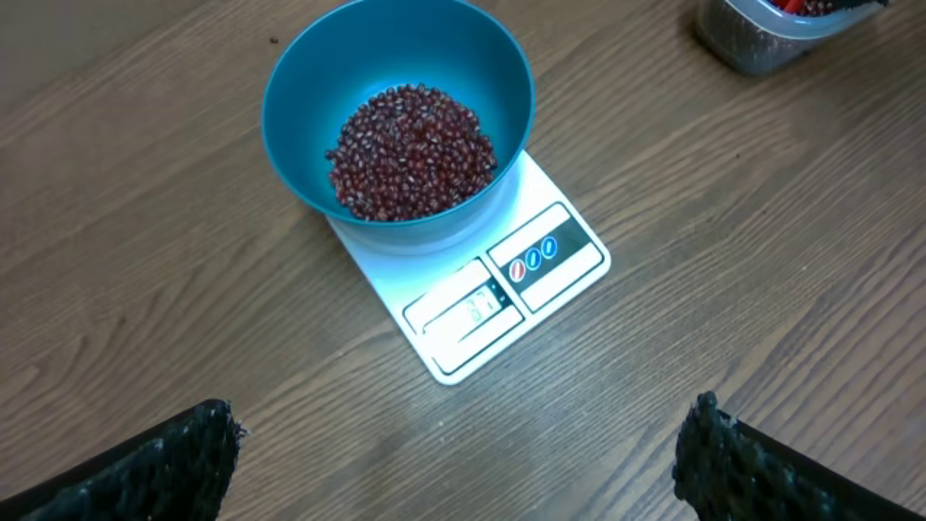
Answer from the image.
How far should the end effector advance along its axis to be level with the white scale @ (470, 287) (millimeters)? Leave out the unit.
219
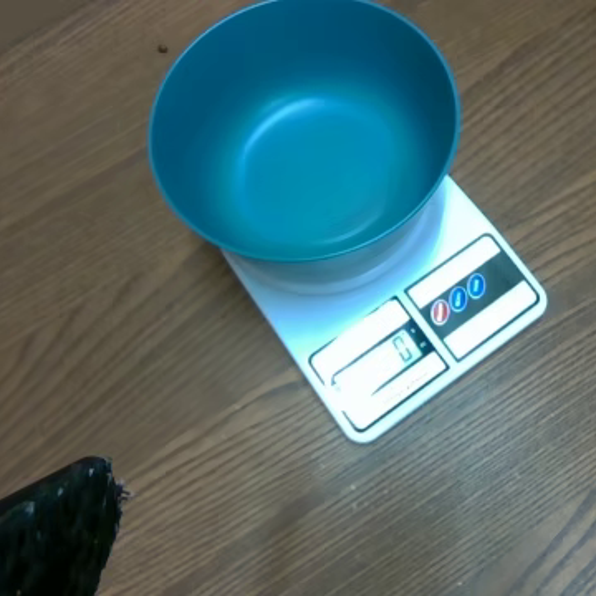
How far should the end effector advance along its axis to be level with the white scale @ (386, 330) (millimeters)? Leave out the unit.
218
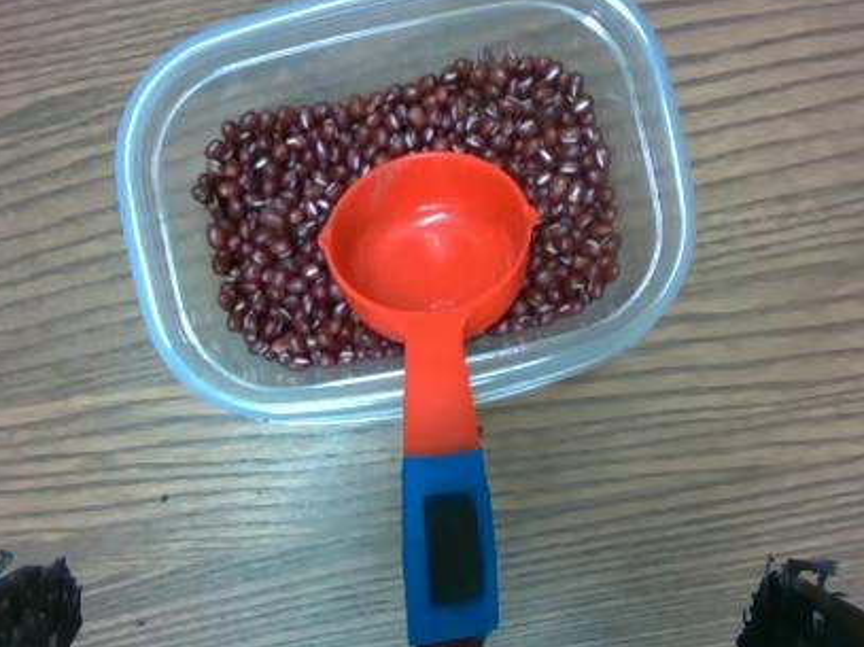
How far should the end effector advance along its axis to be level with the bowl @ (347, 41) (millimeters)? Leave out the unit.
150
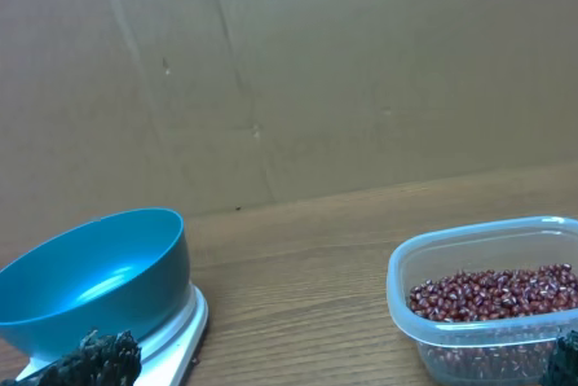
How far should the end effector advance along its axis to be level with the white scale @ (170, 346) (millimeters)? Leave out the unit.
201
